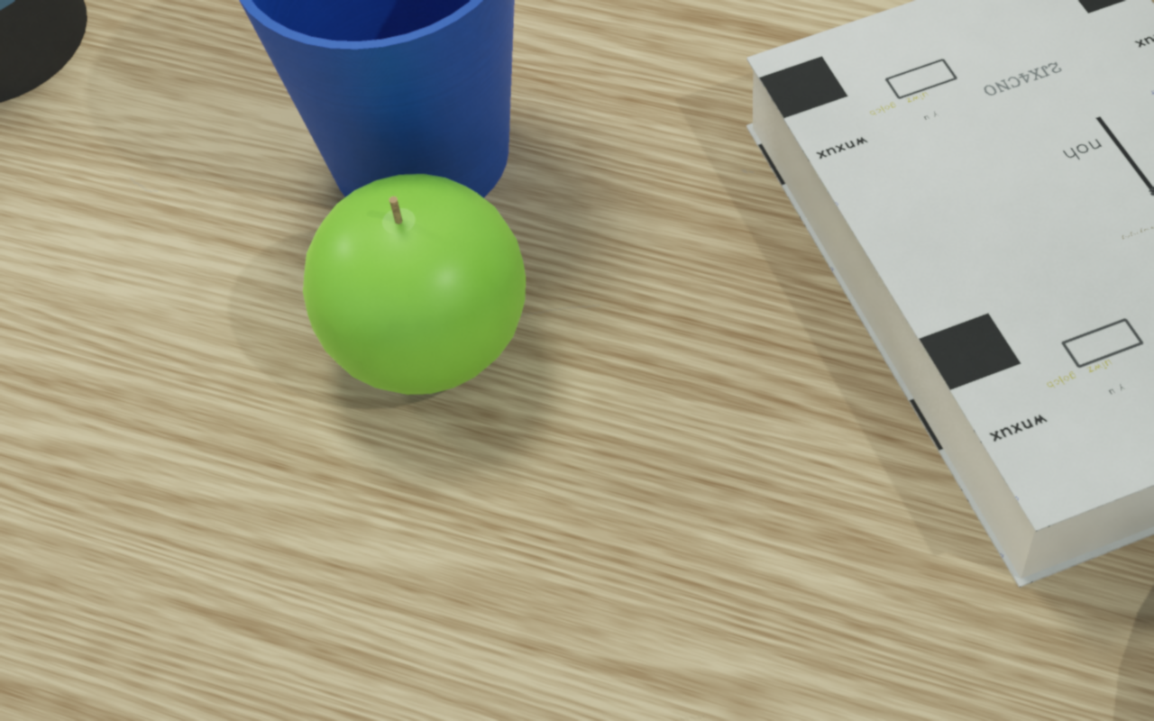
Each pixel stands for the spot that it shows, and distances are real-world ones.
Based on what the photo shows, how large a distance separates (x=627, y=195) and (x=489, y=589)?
155mm

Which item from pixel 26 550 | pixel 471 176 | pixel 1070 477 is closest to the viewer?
pixel 1070 477

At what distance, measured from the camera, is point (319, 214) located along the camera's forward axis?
612mm

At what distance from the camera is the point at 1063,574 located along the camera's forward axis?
514mm

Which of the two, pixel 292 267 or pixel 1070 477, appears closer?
pixel 1070 477

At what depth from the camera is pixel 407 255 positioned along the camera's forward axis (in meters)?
0.520

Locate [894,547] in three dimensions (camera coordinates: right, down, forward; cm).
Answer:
(9.5, 5.6, 52.3)

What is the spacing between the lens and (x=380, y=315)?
52.0 centimetres

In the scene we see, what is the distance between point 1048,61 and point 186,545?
31.9cm

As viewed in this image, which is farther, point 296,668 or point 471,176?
point 471,176

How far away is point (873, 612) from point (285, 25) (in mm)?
267

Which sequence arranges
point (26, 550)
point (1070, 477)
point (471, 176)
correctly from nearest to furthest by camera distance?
point (1070, 477), point (26, 550), point (471, 176)

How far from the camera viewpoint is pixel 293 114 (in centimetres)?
63.9

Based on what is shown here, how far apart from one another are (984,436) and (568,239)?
16.5cm

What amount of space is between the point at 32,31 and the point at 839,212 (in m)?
0.302

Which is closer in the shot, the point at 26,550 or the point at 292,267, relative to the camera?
the point at 26,550

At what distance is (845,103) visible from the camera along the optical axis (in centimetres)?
57.6

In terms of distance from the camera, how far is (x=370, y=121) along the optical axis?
550 millimetres

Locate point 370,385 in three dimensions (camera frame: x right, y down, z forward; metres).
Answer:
(-0.064, 0.008, 0.547)

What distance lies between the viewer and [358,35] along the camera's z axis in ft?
2.008

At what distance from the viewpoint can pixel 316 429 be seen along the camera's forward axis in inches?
22.14

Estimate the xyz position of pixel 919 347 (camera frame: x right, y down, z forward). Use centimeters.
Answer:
(10.3, -0.4, 52.9)

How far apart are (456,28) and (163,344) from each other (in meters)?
0.152
